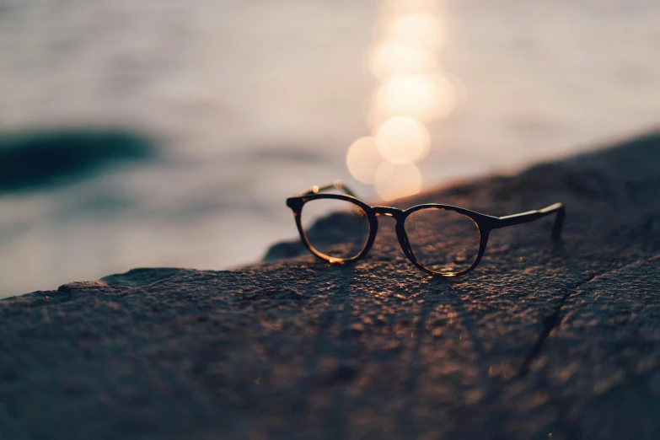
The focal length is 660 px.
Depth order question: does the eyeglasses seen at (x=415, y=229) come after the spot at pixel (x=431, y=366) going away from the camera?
Yes.
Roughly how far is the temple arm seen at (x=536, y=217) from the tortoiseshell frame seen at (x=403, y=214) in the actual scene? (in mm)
81
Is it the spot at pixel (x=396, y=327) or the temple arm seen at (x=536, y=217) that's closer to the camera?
spot at pixel (x=396, y=327)
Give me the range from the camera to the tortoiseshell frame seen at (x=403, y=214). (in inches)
15.9
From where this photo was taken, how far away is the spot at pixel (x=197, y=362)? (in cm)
29.4
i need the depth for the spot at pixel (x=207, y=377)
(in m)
0.287
